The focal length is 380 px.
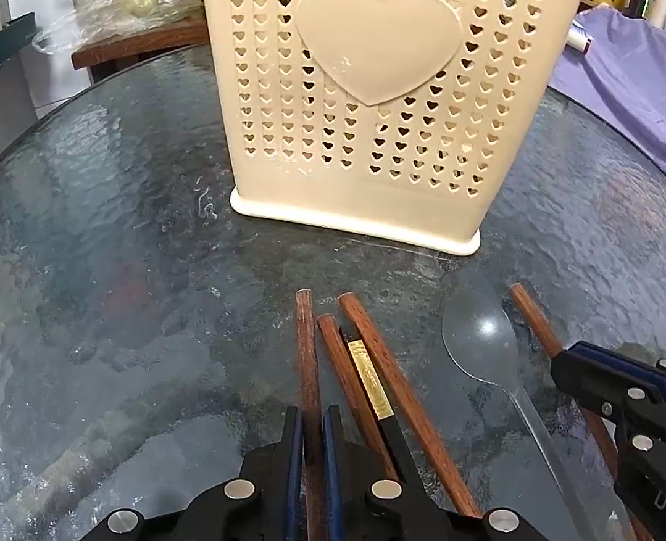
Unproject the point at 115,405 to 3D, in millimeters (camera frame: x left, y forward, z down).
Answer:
(84, 122, 50)

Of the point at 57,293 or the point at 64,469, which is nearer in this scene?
the point at 64,469

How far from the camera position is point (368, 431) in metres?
0.120

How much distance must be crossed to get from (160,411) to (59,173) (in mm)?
218

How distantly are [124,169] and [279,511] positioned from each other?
0.779 feet

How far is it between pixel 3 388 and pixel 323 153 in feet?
0.597

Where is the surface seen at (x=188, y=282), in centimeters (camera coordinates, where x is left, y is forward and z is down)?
(6.5, 16.3, 0.5)

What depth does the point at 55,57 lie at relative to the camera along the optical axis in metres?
0.544

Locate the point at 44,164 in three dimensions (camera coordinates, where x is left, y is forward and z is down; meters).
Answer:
(0.233, 0.236, -0.097)

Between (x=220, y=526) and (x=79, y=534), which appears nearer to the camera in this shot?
(x=220, y=526)

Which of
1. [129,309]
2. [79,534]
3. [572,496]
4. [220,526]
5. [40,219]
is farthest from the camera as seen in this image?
[40,219]

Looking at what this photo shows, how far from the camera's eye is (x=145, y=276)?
16.4 cm

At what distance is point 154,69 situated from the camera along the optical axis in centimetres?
37.1

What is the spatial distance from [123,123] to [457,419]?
0.325 m

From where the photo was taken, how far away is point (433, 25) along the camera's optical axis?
0.107 m

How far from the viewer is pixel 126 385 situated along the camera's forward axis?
0.128 meters

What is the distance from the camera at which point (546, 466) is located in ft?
0.383

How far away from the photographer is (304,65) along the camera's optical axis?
0.422 ft

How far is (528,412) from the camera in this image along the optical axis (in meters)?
0.132

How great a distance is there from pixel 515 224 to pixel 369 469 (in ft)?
0.592

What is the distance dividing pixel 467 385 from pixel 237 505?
0.341 ft

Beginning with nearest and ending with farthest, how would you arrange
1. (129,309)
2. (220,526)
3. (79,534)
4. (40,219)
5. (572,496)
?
(220,526) → (79,534) → (572,496) → (129,309) → (40,219)

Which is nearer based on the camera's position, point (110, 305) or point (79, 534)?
point (79, 534)
